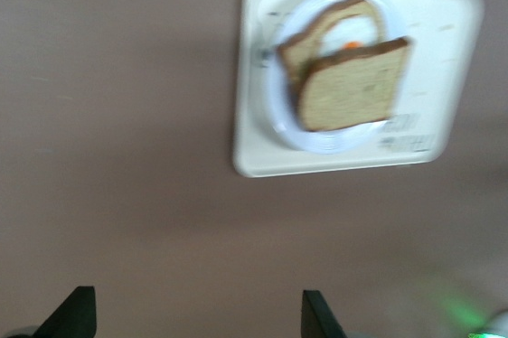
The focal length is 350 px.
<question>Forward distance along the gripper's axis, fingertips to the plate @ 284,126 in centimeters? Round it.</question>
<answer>roughly 33 centimeters</answer>
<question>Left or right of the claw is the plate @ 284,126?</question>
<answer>right</answer>
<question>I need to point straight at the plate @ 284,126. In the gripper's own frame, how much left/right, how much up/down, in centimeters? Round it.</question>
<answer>right by 10 centimeters and up by 10 centimeters</answer>
